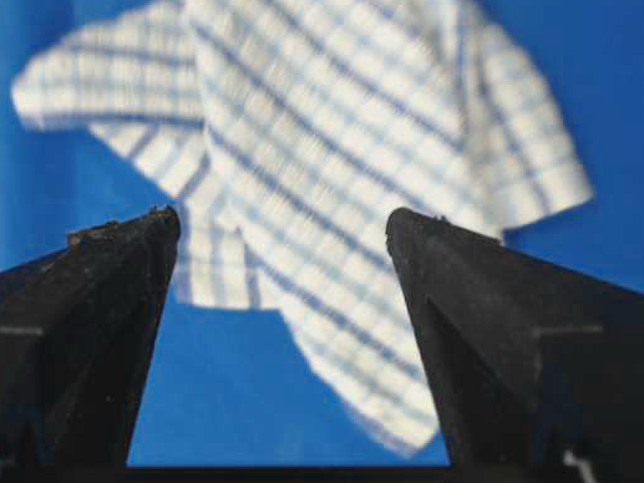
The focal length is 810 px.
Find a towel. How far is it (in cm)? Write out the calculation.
Location: (318, 85)
Edge pixels: (178, 298), (481, 11)
Apparent span = √((481 - 178)² + (298 - 11)²) = 417 px
True span ≈ 17.4 cm
Distance = focal length · true span / apparent span = 810 · 17.4 / 417 = 33.8 cm
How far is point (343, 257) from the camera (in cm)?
32.7
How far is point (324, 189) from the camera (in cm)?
33.0
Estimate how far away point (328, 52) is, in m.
0.329
